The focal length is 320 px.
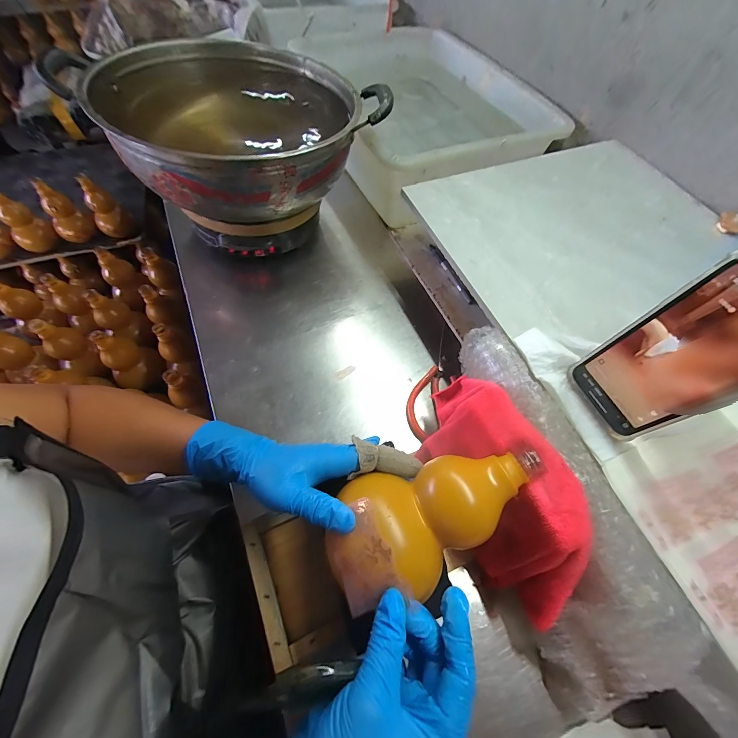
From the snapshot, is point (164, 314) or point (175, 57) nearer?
point (175, 57)

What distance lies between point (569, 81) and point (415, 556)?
857mm

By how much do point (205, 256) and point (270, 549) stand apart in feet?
1.563

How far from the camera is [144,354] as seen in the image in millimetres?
745

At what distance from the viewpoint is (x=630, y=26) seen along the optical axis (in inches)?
19.43

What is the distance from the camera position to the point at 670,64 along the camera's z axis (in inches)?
18.39

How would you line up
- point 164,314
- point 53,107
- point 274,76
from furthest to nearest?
point 53,107 > point 164,314 > point 274,76

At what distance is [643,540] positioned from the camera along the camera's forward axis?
25.1cm

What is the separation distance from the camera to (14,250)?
986 mm

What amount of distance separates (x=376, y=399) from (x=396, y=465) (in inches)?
6.24

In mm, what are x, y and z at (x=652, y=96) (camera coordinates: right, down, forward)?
(445, -427, 499)

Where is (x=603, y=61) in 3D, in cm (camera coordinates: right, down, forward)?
(40.0, -52.4, 54.3)

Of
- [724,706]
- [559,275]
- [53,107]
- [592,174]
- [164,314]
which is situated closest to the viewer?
[724,706]

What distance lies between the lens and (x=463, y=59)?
772mm

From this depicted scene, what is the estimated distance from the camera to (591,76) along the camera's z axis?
57.0 centimetres

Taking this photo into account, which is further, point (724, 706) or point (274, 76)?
point (274, 76)

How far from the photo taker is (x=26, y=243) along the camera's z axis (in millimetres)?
976

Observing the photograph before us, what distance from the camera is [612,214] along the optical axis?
0.450 meters

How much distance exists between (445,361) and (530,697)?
35.2 centimetres

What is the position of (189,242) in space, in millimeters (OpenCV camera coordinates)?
(-318, -223, 564)

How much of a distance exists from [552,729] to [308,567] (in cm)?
25.4

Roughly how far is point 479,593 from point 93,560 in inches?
13.50
